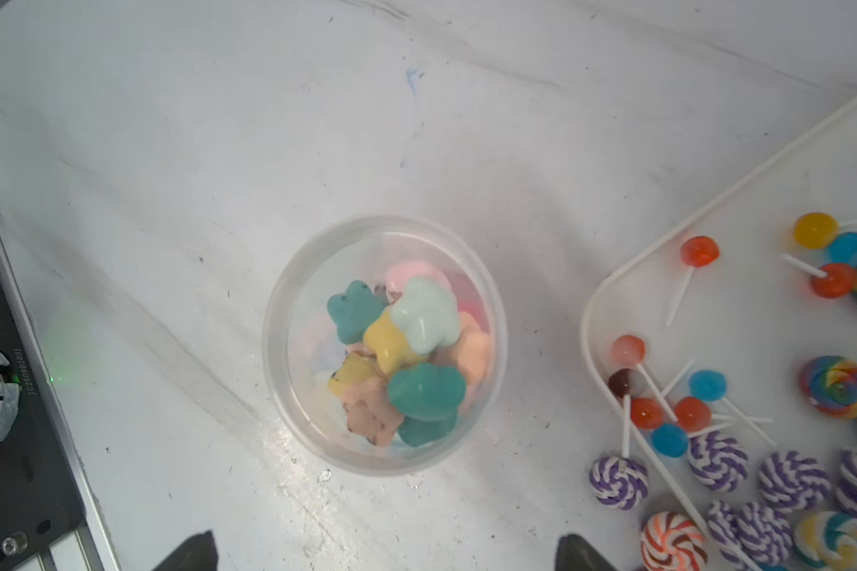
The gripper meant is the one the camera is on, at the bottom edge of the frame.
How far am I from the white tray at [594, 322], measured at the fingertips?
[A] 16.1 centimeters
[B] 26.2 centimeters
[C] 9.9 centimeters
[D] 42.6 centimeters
[A]
